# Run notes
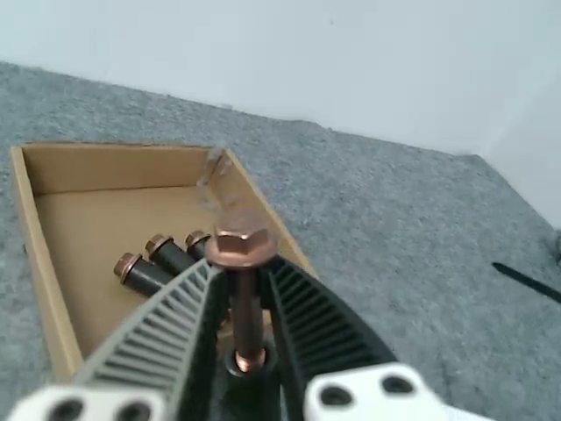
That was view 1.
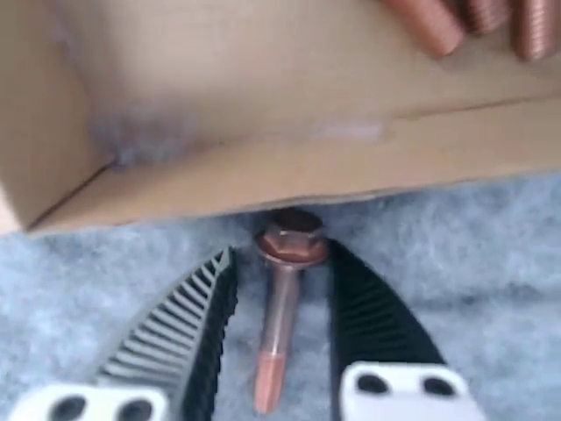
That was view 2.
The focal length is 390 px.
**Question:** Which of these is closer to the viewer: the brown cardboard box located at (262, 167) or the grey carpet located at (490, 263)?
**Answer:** I'd say the brown cardboard box.

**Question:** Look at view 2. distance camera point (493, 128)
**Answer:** Estimated at 9.0 centimetres.

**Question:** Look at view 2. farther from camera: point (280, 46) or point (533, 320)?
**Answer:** That's point (533, 320).

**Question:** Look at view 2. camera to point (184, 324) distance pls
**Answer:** Estimated at 9.4 centimetres.

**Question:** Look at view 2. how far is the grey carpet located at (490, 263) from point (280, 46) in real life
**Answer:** About 8.7 centimetres apart.

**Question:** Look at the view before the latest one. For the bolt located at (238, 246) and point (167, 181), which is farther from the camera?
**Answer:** Point (167, 181), I'd say.

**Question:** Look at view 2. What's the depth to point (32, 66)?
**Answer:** I'd estimate 7.8 centimetres.

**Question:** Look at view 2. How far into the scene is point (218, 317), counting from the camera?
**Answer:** Its depth is about 10.3 centimetres.

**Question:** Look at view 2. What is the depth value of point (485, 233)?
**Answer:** 11.5 centimetres, roughly.

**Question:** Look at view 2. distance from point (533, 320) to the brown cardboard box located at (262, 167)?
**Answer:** That's roughly 10.3 centimetres.

